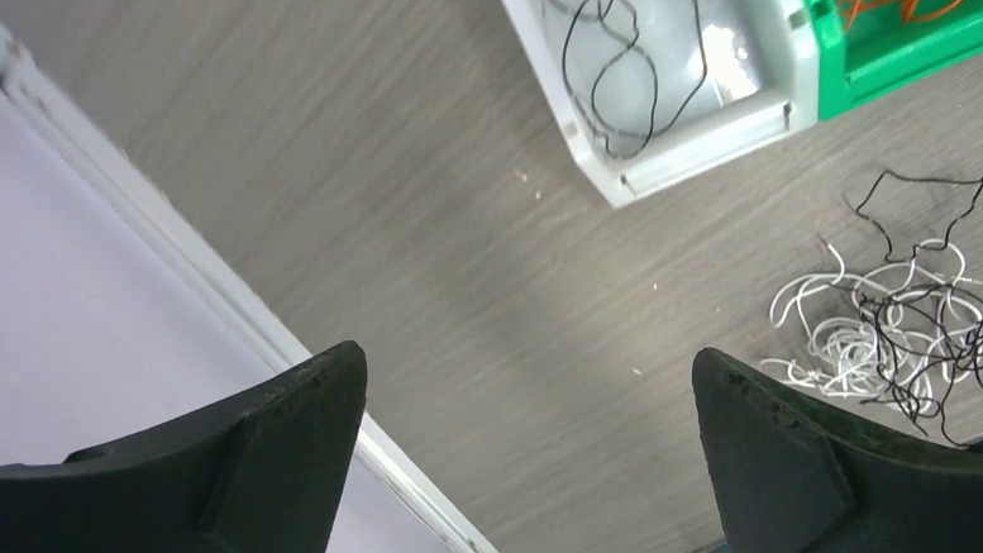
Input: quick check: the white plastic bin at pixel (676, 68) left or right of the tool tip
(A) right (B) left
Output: (A) right
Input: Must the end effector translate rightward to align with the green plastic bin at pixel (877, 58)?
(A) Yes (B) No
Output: (A) Yes
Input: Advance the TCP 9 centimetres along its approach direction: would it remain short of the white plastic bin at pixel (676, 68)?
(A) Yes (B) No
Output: (A) Yes
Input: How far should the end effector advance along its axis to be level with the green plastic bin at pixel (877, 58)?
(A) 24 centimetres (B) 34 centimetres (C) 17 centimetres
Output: (C) 17 centimetres
